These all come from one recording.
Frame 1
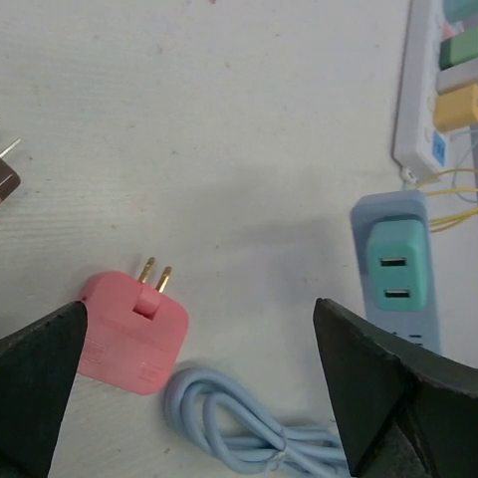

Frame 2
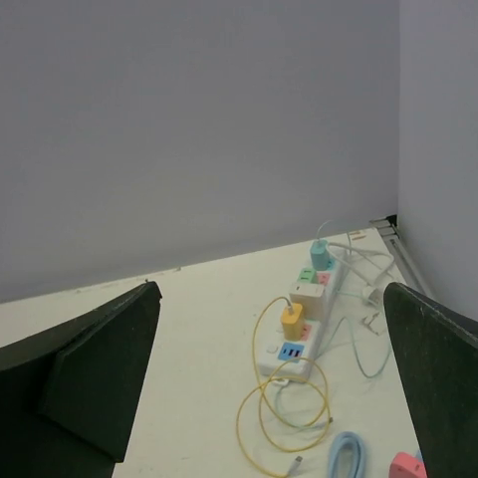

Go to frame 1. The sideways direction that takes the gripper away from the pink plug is right.
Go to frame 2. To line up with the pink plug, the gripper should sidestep right.
